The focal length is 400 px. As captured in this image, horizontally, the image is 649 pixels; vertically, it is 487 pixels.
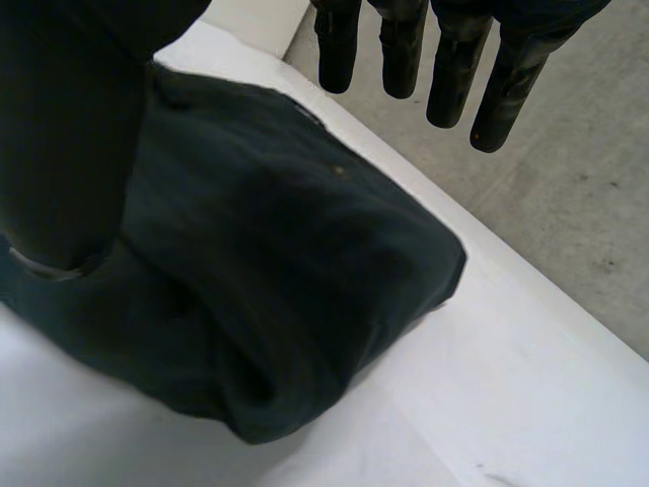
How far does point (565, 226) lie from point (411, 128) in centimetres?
32.2

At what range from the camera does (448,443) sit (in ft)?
0.69

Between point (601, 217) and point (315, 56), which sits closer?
point (601, 217)

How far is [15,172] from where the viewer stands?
65 mm

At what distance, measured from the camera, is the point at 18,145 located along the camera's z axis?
0.203 feet

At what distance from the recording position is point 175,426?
0.14 m

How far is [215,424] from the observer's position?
0.487 feet

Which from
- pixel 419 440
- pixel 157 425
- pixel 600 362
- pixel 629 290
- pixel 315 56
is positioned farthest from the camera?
pixel 315 56

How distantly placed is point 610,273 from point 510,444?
486 mm

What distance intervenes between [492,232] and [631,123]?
0.25 meters

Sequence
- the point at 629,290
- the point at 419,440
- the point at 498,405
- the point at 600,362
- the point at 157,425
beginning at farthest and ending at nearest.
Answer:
the point at 629,290 > the point at 600,362 > the point at 498,405 > the point at 419,440 > the point at 157,425

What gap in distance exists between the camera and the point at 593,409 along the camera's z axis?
338mm

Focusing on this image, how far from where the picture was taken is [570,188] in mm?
618

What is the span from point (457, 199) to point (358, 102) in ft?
0.97

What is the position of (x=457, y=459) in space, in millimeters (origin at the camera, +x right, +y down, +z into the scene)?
(70, 113, 204)

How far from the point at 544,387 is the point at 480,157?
47.1 centimetres

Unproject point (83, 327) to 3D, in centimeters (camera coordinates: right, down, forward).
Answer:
(-8.6, 3.1, 14.3)

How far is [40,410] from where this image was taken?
0.12m

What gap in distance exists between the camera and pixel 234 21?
816mm

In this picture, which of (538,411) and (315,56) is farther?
(315,56)

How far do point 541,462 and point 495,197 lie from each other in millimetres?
519

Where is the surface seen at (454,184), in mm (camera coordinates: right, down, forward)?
(244, -102, 727)

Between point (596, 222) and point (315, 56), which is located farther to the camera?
point (315, 56)
